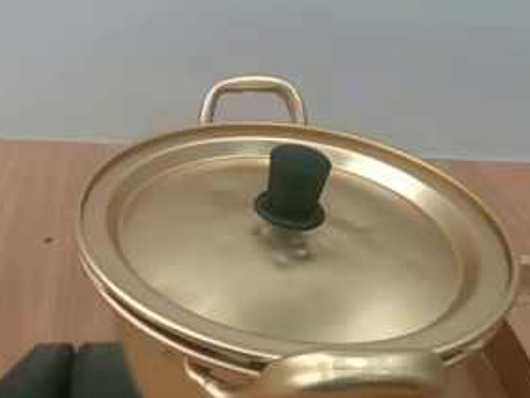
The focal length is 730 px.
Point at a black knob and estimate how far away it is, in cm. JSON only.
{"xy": [299, 169], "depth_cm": 27.0}
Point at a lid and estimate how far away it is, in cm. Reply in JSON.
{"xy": [267, 240], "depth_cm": 27.4}
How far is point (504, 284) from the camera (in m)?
0.26
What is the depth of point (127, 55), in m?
0.47
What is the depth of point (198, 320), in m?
0.24
